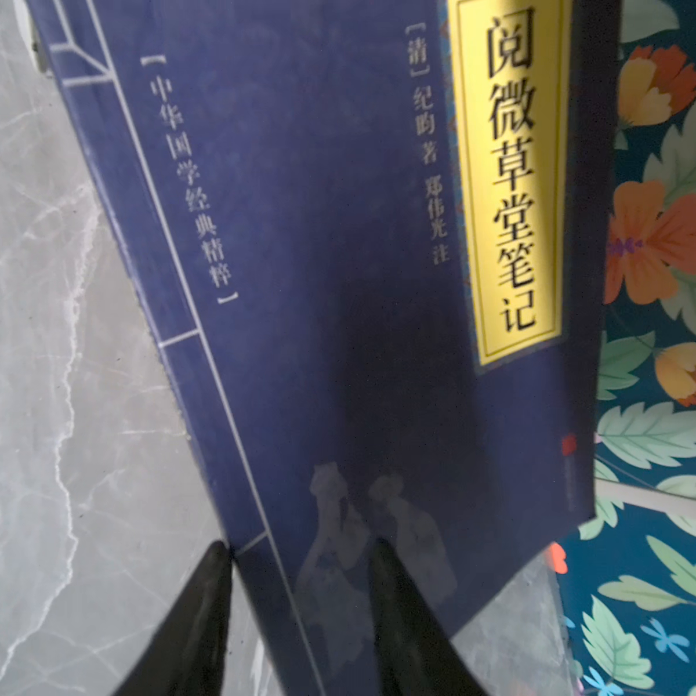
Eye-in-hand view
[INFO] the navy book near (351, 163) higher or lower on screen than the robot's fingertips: Higher.
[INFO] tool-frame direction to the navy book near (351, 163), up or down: Up.
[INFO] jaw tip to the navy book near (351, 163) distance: 8.9 cm.
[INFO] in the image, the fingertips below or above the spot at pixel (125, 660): Above.
